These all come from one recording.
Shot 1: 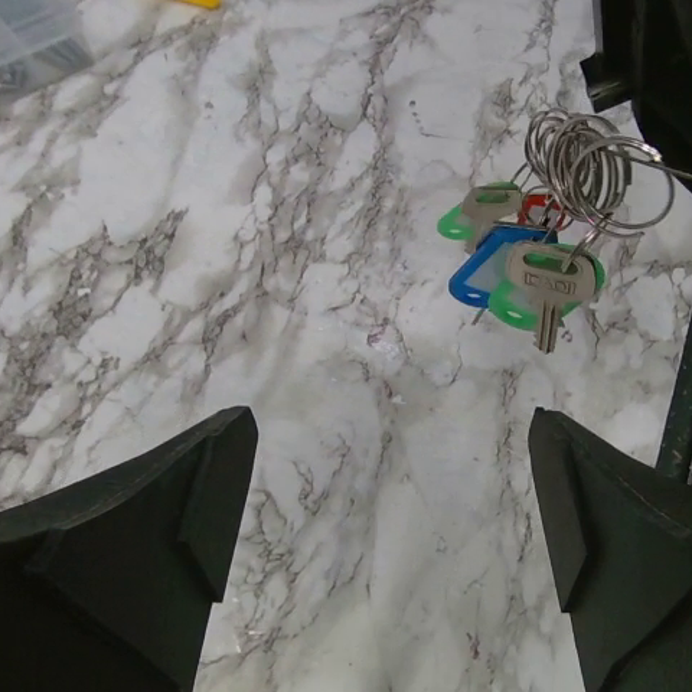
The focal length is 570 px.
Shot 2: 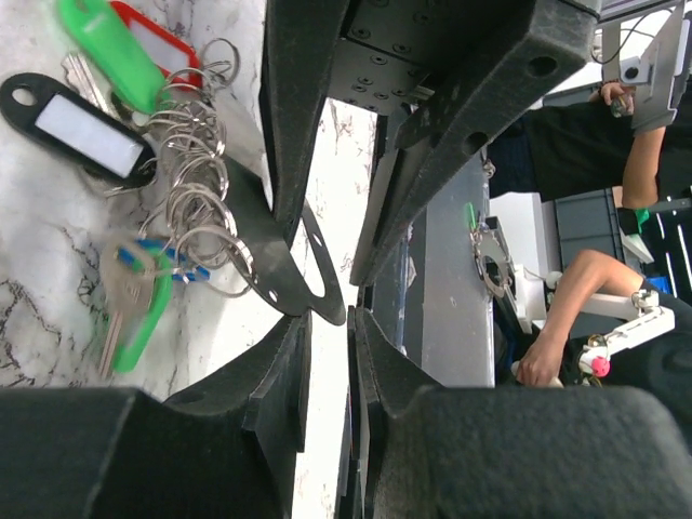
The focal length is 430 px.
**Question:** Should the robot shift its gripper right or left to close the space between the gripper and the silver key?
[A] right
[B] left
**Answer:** B

